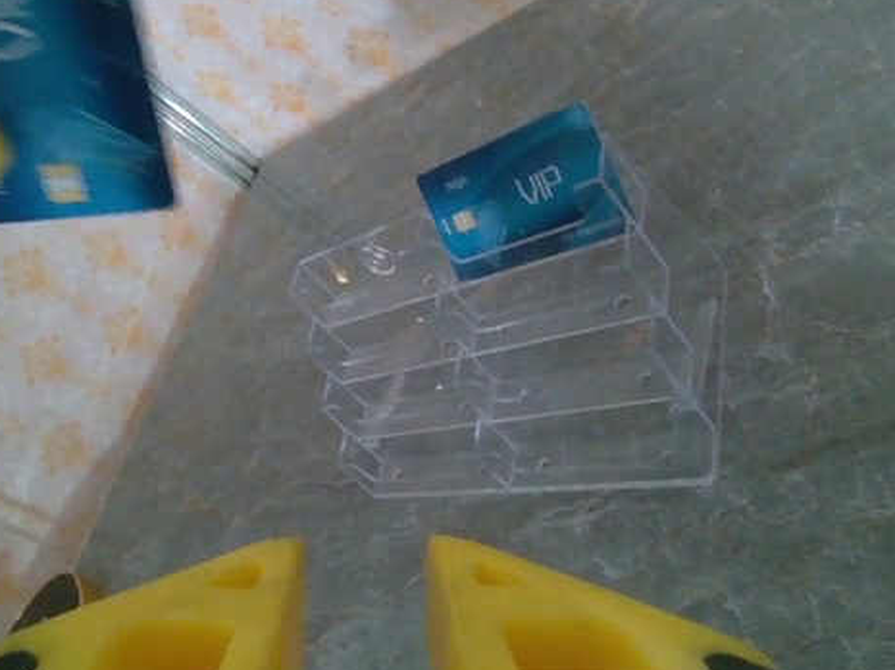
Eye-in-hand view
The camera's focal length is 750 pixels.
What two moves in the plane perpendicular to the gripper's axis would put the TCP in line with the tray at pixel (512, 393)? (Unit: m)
0.074m right, 0.142m down
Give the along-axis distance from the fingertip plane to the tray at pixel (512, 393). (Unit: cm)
25.2cm
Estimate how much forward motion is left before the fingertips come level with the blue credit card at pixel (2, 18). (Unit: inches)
3.9in
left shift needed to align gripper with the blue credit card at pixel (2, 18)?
Yes
